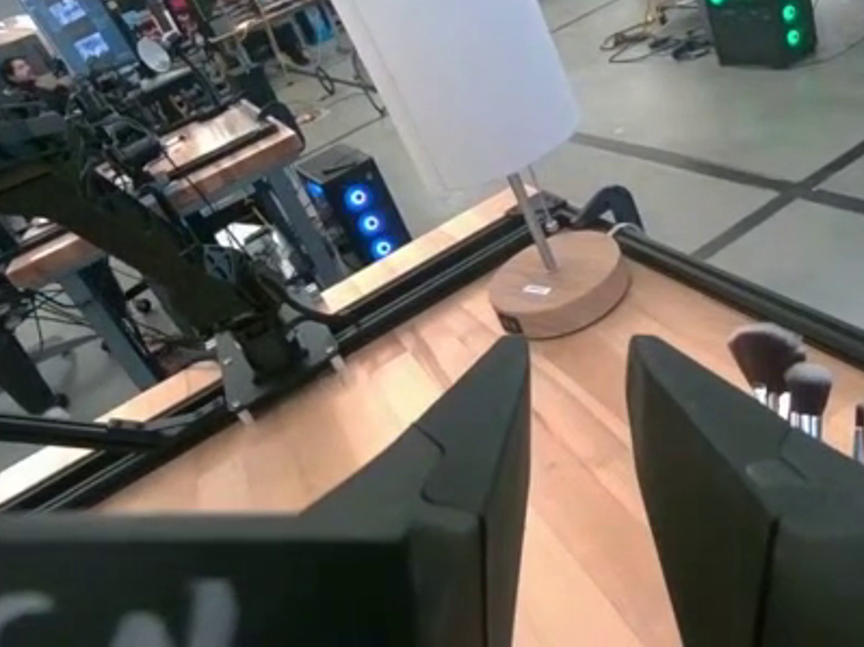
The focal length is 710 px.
Do you know how far the fingertips are from the makeup brush at 767,347?
(A) 295 millimetres (B) 1389 millimetres (C) 829 millimetres (D) 495 millimetres
(A) 295 millimetres
